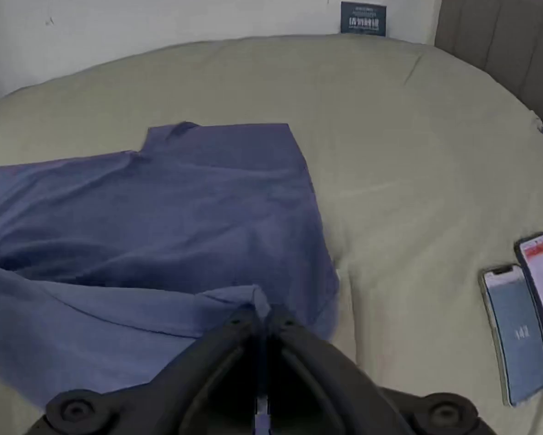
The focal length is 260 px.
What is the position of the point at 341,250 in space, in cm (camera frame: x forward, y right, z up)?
(24.1, 6.6, -3.2)

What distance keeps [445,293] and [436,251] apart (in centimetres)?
4.5

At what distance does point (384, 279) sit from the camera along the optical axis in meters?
0.221

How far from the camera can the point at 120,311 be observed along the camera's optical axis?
6.75 inches

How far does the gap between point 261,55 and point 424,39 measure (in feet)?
2.345

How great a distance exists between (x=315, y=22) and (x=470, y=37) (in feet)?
1.759

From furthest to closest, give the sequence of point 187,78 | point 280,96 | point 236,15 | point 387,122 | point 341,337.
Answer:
point 236,15
point 187,78
point 280,96
point 387,122
point 341,337

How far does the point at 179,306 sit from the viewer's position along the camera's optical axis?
16.9cm

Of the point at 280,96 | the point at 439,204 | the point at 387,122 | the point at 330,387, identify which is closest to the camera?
the point at 330,387

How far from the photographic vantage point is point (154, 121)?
0.398 meters

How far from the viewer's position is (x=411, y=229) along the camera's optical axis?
24.8 cm

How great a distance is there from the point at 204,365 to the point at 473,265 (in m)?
0.272

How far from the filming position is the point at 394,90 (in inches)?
16.72

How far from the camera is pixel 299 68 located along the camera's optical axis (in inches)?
19.88

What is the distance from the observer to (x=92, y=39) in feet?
2.352

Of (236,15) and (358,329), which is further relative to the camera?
(236,15)

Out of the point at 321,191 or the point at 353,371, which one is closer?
the point at 353,371

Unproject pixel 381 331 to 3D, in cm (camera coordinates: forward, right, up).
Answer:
(19.5, 9.1, -9.7)

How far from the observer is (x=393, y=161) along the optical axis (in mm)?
307

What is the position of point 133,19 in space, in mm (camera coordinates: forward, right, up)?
(691, -518, 727)

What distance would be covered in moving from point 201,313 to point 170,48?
92.0 cm

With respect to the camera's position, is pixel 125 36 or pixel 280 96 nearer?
pixel 280 96

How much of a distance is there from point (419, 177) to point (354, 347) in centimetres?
21.6
